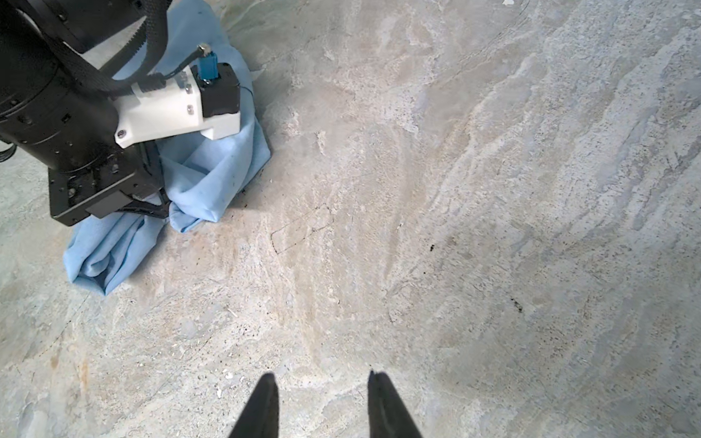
which of the spot at [541, 360] and the spot at [424, 165] does the camera see from farther away
=> spot at [424, 165]
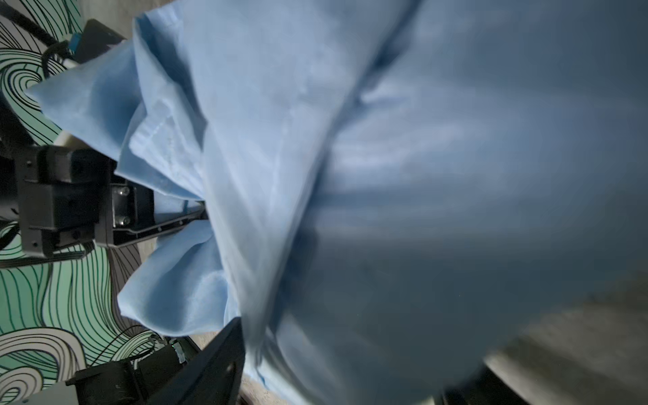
which of the spot at [234, 98] and the spot at [130, 159] does the camera see from farther away
=> spot at [130, 159]
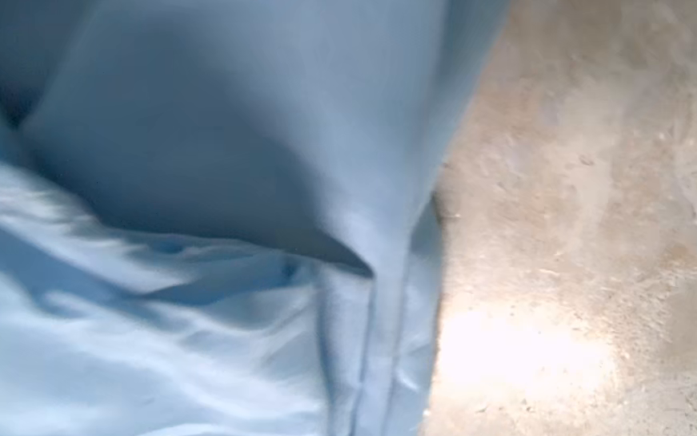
which of the spot at [420, 384] and the spot at [594, 288] does the camera see from farther away
=> spot at [420, 384]
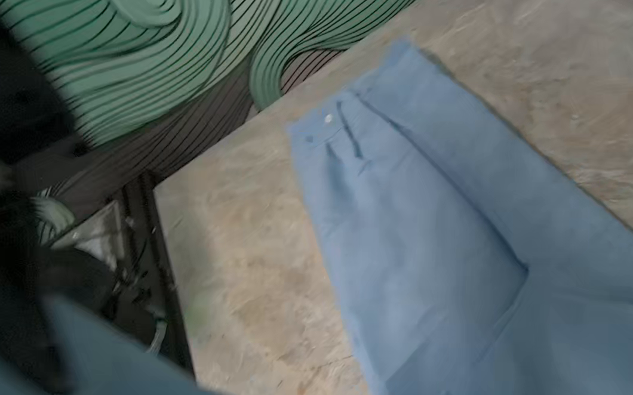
which of the spot at [620, 73] and the spot at [574, 299] does the camera see from farther away
=> spot at [620, 73]
